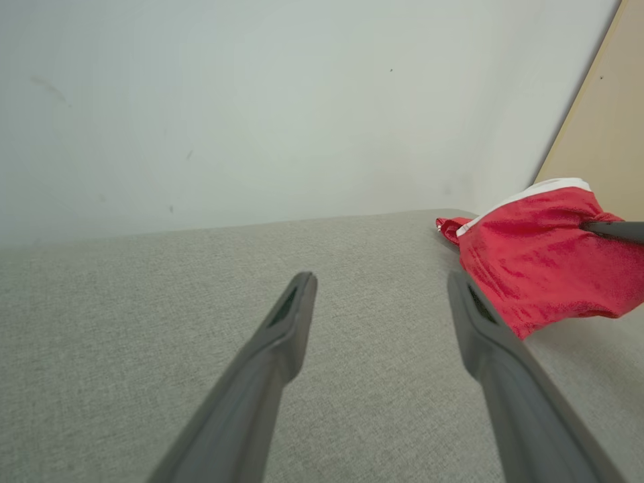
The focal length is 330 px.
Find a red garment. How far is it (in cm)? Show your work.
Position in the image: (553, 274)
Opposite edges: (540, 191), (573, 317)
Size in pixels = √((573 − 540)² + (317 − 191)²) = 130 px
Actual size ≈ 12.3 cm
Depth = focal length × actual size / size in pixels = 330 × 12.3 / 130 = 31.2 cm
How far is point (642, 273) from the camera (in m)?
0.278
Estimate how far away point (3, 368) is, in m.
0.151
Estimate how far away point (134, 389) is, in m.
0.157
